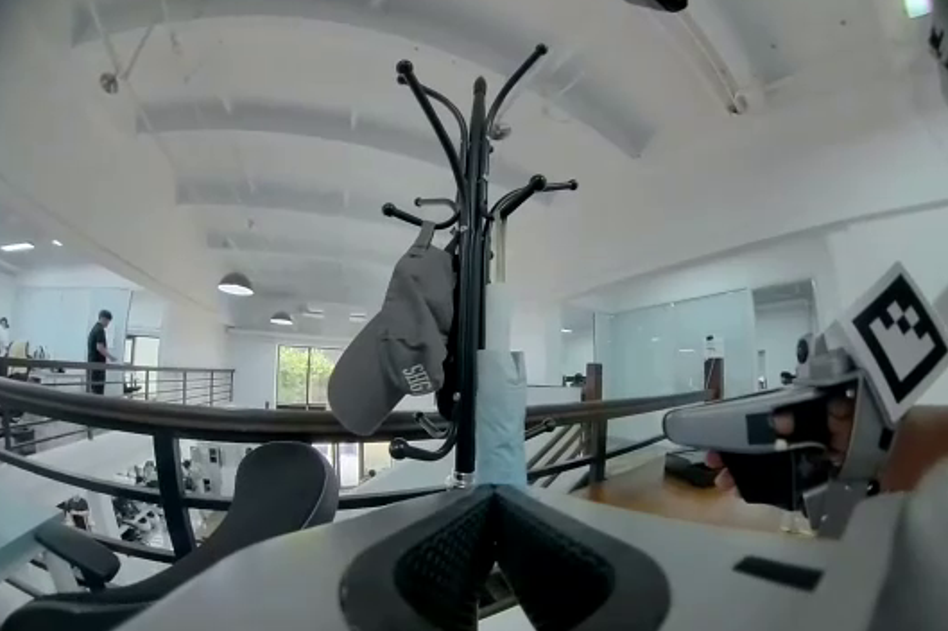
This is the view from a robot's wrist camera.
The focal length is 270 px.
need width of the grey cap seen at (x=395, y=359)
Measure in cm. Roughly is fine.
Roughly 10cm.
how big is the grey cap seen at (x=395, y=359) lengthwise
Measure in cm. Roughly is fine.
Approximately 25cm.
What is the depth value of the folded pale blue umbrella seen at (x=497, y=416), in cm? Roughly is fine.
Approximately 30cm.
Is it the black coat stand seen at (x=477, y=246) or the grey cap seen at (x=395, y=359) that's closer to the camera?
The grey cap.
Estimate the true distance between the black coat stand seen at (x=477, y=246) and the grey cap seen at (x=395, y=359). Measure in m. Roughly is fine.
About 0.20m, straight-line.
